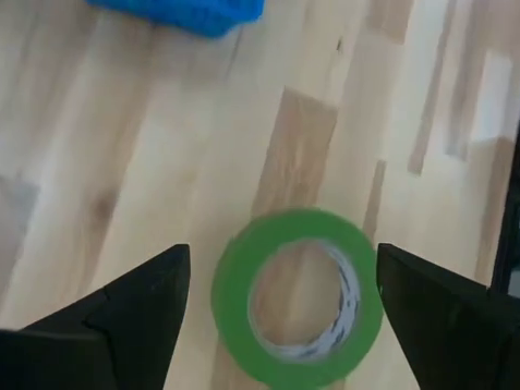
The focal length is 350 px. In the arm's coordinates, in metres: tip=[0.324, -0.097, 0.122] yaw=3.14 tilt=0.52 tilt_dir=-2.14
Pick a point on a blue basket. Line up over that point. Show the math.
Blue basket: at (205, 15)
Going straight down, the gripper lands at: (210, 242)
Offset right in the image: about -0.011 m
Offset up in the image: about 0.130 m
Image right, in the arm's axes = (cos(yaw), sin(yaw)) = (cos(3.14), sin(3.14)) = (-1.000, 0.002)
Image up, in the arm's axes = (-sin(yaw), cos(yaw)) = (-0.002, -1.000)
Move = offset right * image right + offset up * image up = -0.011 * (-1.000, 0.002) + 0.130 * (-0.002, -1.000) = (0.011, -0.130) m
Target = tip + move = (0.324, -0.097) + (0.011, -0.130) = (0.335, -0.227) m
Length of the move = sqrt(0.011^2 + (-0.130)^2) = 0.130 m
Lined up before the move (within 0.02 m)? 0.130 >= 0.02, so no
